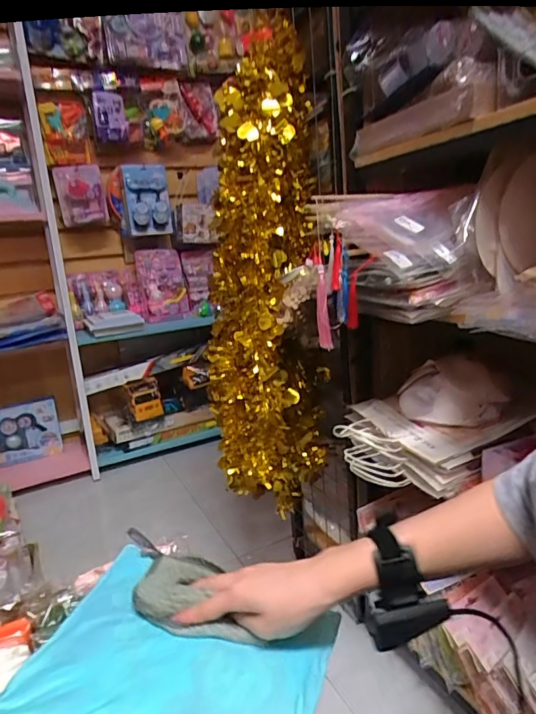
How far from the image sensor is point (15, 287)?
2.518 meters

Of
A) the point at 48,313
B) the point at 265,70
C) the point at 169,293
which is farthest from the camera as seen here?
the point at 169,293

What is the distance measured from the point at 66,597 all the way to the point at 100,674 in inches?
5.08

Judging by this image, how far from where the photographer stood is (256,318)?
3.058ft

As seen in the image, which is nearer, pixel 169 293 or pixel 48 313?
pixel 48 313

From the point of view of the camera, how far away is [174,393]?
245.2cm

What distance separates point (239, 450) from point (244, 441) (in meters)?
0.037

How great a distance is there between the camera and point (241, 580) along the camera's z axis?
42.9 centimetres

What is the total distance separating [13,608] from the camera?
510 millimetres

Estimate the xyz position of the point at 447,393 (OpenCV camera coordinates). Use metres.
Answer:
(0.319, 0.066, 0.832)

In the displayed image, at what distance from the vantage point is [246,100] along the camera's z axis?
92.1cm

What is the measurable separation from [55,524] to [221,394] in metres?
1.500

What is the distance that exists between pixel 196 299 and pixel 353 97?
192.6cm

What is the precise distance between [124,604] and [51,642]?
0.229 ft

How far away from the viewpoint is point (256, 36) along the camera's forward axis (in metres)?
0.902

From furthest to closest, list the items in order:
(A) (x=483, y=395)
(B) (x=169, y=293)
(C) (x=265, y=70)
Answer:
(B) (x=169, y=293)
(C) (x=265, y=70)
(A) (x=483, y=395)

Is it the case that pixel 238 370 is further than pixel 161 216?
No

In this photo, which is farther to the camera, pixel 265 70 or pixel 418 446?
pixel 265 70

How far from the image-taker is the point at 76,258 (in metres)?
2.572

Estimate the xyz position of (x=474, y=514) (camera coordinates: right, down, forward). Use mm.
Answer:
(181, 138, 407)

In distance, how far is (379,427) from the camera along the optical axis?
82.1cm

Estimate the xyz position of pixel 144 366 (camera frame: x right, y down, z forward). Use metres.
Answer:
(-0.617, 0.045, 2.324)

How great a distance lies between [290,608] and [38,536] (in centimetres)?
203.3
